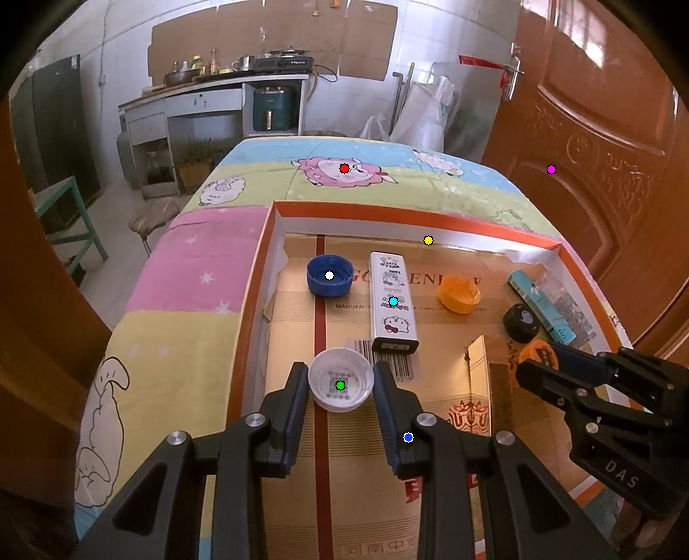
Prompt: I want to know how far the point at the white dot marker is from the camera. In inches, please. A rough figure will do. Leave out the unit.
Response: 7

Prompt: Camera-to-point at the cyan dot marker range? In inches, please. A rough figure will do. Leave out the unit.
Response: 6

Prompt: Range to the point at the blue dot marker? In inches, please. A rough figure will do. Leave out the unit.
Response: 3

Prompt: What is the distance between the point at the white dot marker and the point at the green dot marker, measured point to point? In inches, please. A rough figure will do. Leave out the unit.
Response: 3

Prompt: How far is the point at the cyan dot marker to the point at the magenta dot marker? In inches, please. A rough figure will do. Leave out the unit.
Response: 30

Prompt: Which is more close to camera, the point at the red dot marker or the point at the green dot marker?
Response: point at the green dot marker

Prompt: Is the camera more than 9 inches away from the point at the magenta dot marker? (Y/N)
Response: Y.

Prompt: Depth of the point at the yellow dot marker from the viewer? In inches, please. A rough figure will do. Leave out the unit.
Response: 8

